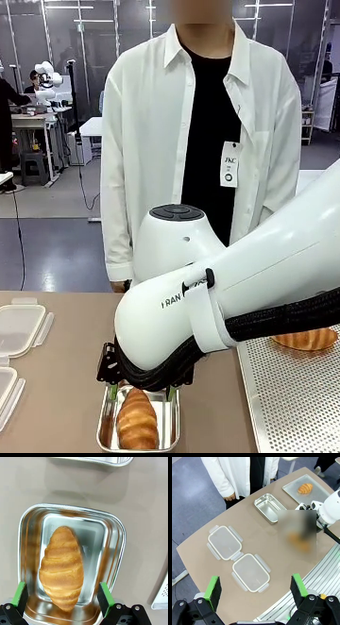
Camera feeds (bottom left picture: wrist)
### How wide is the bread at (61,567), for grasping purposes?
Approximately 6.4 centimetres

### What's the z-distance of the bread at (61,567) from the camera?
Approximately 16.8 centimetres

